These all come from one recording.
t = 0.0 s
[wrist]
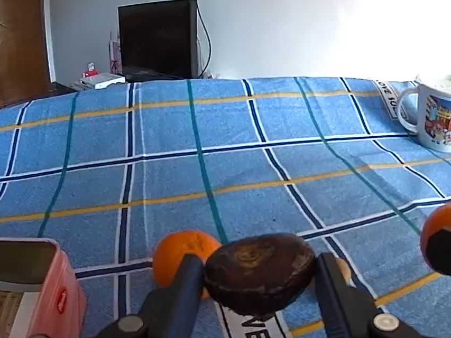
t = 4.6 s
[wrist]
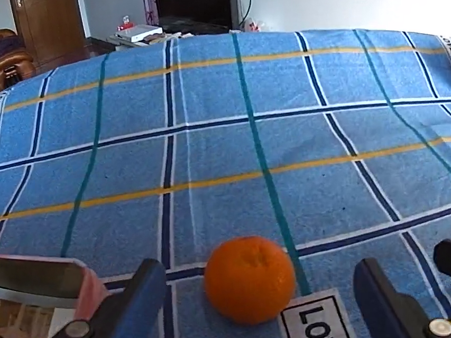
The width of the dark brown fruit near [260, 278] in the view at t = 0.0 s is 40 millimeters.
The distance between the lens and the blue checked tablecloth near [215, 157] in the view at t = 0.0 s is 351 millimeters.
